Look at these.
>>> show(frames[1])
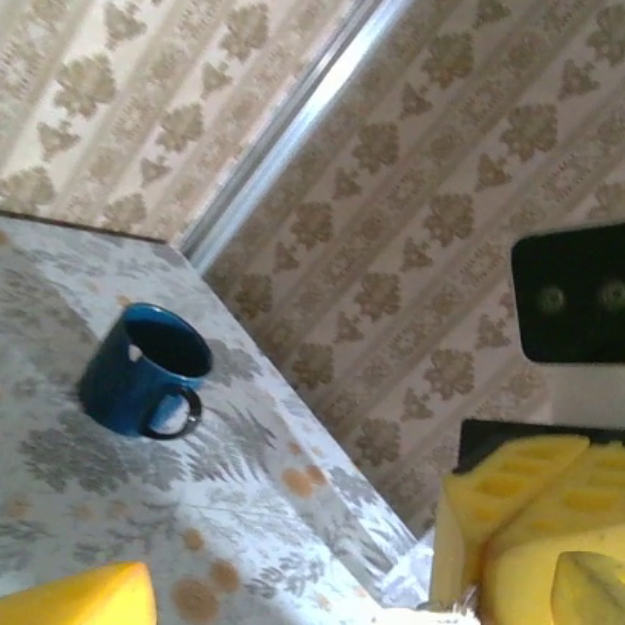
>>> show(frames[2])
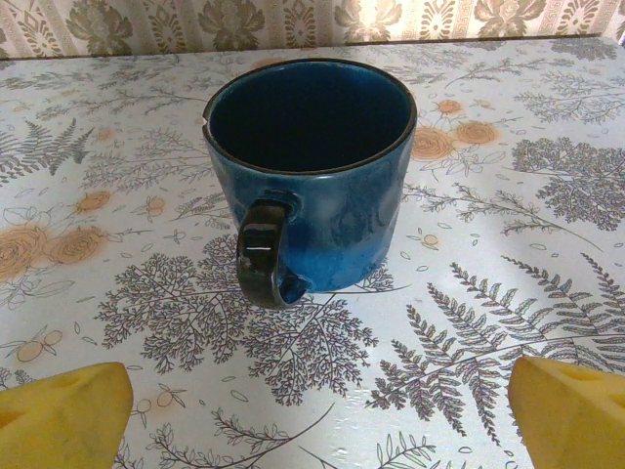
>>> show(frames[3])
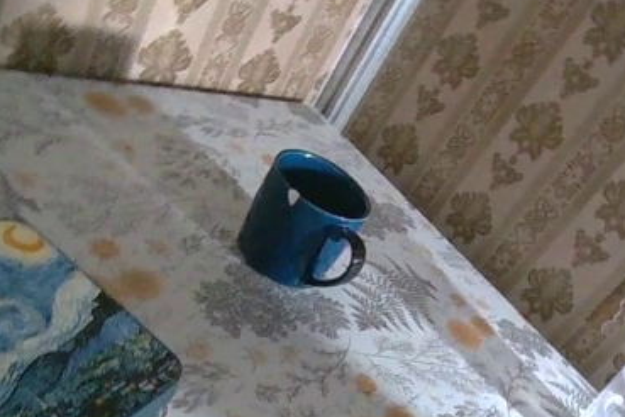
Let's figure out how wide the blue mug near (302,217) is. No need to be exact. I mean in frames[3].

10 cm.

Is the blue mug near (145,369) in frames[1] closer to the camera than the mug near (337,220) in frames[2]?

Nope.

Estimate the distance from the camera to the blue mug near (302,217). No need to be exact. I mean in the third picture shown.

51 cm.

